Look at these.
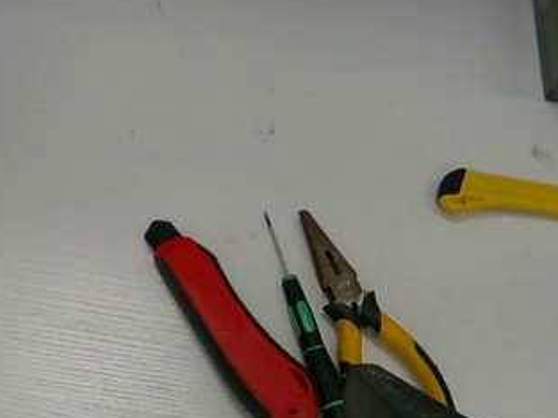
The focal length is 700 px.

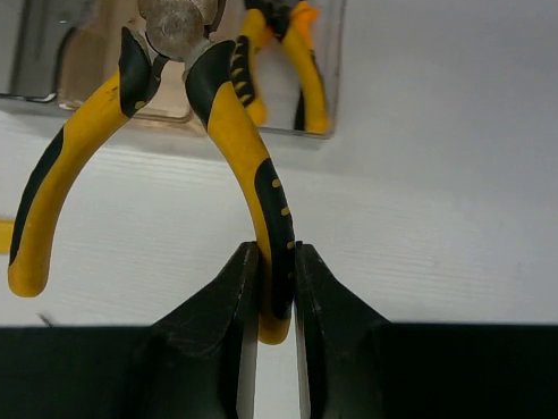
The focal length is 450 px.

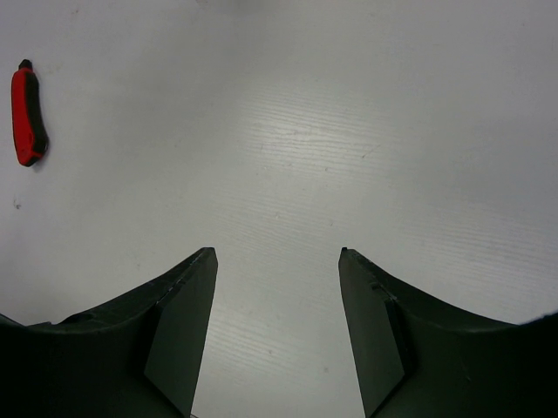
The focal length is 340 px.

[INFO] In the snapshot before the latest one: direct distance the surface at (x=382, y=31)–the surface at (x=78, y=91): 21cm
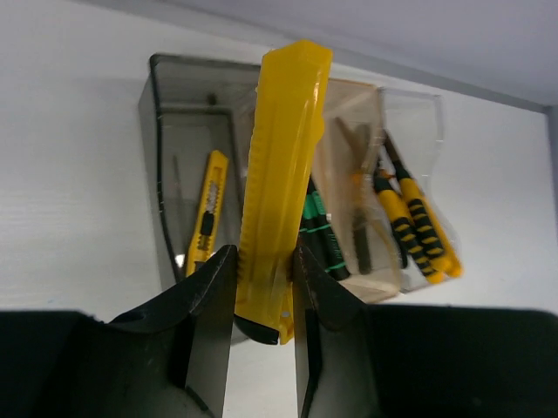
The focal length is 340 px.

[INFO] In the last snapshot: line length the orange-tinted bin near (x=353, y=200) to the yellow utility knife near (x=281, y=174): 18cm
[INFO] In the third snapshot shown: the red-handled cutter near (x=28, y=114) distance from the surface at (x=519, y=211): 55cm
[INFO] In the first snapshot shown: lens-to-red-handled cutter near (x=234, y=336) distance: 38cm
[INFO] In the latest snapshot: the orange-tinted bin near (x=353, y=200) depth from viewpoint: 29cm
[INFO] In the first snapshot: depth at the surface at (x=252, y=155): 47cm
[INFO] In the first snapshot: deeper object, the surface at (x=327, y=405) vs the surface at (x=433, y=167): The surface at (x=433, y=167)
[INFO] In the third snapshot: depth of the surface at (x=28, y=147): 43cm
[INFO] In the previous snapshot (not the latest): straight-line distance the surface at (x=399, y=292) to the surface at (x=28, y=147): 49cm
